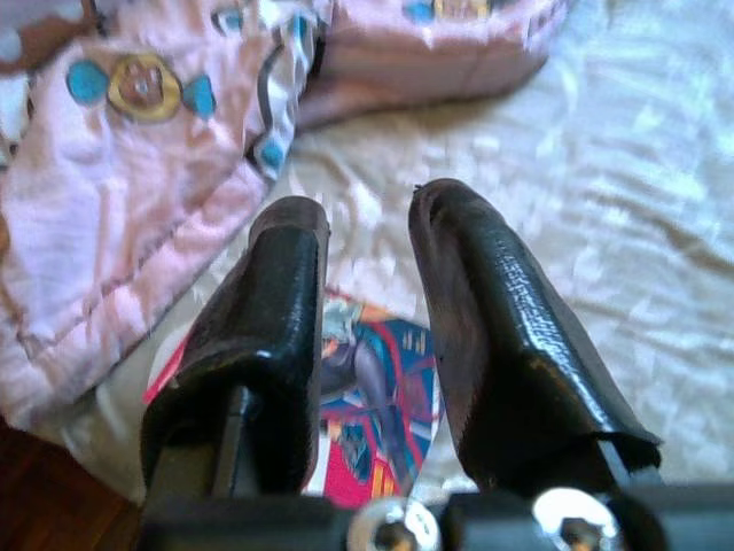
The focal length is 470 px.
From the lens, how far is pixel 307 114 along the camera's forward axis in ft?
1.566

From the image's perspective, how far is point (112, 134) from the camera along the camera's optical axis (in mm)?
427

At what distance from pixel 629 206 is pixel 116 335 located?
0.466 meters

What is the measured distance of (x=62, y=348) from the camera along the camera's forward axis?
349mm

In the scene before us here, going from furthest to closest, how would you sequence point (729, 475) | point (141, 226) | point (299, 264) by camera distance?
1. point (141, 226)
2. point (729, 475)
3. point (299, 264)

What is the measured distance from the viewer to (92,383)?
14.04 inches

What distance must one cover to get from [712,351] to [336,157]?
36.7cm

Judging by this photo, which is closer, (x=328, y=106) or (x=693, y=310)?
(x=693, y=310)

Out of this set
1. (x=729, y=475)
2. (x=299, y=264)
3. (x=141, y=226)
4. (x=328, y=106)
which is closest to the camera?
(x=299, y=264)

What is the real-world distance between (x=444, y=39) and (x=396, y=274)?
249 millimetres

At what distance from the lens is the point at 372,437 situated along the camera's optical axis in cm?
31.8

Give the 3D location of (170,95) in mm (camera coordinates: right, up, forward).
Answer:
(-189, 170, 448)

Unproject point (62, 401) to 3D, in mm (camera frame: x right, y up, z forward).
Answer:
(-228, -98, 348)

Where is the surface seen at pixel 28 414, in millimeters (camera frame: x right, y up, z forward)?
(-247, -106, 339)

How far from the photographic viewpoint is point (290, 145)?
0.474 metres

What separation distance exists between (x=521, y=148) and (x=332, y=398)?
1.050ft

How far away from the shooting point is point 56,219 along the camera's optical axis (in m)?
0.372

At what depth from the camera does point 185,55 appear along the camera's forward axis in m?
0.459

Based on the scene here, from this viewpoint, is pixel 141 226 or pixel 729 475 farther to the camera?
pixel 141 226

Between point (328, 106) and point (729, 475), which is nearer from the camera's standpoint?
point (729, 475)

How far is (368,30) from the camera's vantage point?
0.461 meters

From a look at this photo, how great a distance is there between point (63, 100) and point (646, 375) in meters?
0.549

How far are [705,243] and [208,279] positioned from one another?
17.46 inches
